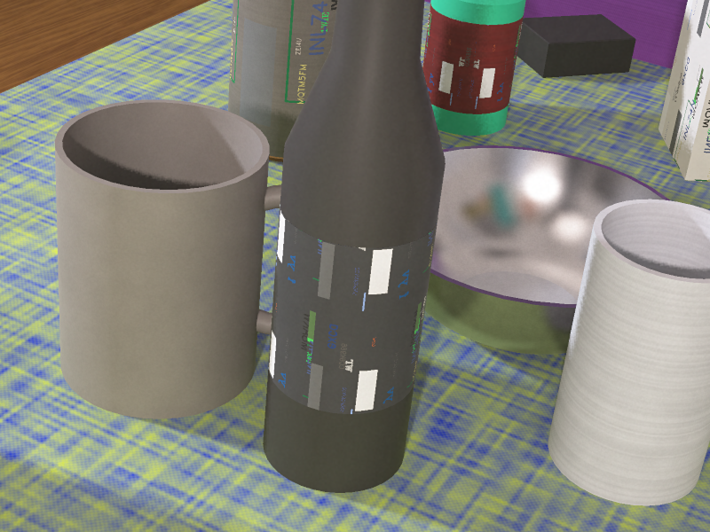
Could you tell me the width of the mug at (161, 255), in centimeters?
8.5 cm.
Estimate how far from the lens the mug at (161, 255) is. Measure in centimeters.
52.6 cm.
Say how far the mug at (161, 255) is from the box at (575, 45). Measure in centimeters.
49.3 cm.
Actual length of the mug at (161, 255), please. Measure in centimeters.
13.9 cm.
